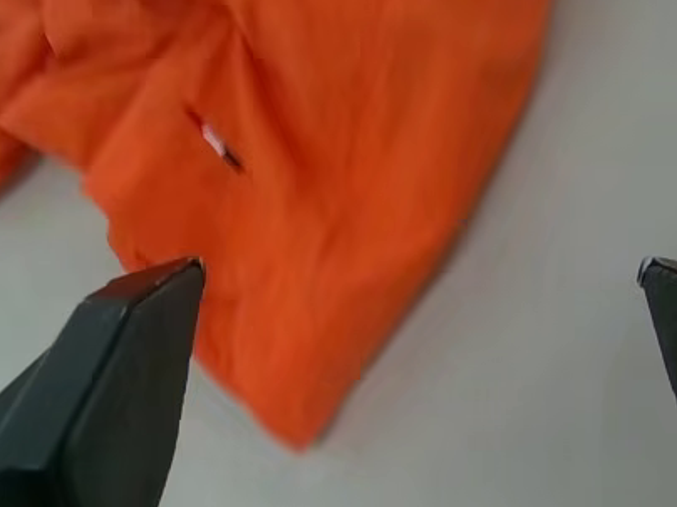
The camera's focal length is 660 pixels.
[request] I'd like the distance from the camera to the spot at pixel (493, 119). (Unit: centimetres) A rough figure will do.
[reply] roughly 20 centimetres
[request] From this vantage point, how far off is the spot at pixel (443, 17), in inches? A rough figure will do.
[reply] roughly 8 inches
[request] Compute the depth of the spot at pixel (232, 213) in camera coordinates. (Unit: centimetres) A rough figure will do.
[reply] roughly 24 centimetres
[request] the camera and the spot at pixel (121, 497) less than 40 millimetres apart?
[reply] nope
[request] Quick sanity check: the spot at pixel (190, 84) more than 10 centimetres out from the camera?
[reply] yep
